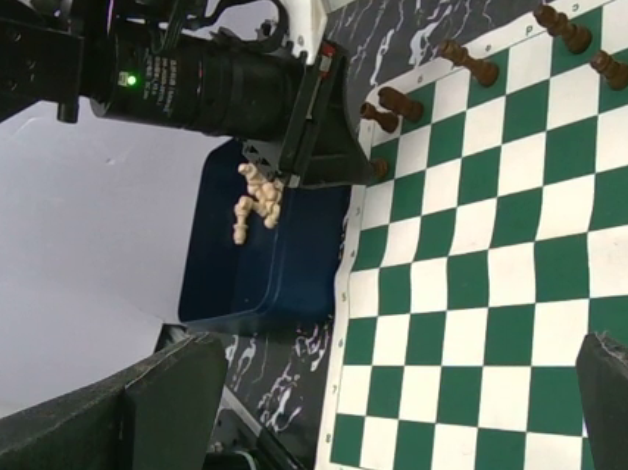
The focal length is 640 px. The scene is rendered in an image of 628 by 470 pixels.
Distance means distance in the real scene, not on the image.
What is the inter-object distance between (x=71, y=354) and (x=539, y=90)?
608 mm

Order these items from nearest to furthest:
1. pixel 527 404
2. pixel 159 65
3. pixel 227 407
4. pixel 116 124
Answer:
pixel 527 404
pixel 159 65
pixel 227 407
pixel 116 124

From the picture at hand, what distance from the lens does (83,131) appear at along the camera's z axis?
2.388 feet

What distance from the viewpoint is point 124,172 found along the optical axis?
755 millimetres

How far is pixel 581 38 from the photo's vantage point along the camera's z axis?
371mm

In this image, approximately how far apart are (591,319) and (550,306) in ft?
0.095

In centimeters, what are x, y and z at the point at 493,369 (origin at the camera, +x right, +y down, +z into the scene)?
(10.8, 8.1, 36.9)

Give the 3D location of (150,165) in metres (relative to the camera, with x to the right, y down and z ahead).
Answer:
(-0.178, -0.077, 0.765)

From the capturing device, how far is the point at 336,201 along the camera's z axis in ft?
1.824

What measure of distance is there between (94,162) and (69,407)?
672 millimetres

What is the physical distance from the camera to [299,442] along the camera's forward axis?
1.722 ft

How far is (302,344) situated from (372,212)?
133mm

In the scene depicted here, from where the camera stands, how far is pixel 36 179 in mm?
720

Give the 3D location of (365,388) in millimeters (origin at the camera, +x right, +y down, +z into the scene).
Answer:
(39, 114, 467)

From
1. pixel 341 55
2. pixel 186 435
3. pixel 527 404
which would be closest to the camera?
pixel 186 435

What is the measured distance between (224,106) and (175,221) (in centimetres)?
40.9

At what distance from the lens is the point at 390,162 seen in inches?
20.34

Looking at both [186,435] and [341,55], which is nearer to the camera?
[186,435]

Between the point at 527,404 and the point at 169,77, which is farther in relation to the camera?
the point at 169,77

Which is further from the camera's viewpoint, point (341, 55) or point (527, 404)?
point (341, 55)

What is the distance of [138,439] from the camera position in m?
0.110

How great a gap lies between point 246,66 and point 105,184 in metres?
0.394

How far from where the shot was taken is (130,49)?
36.8 centimetres
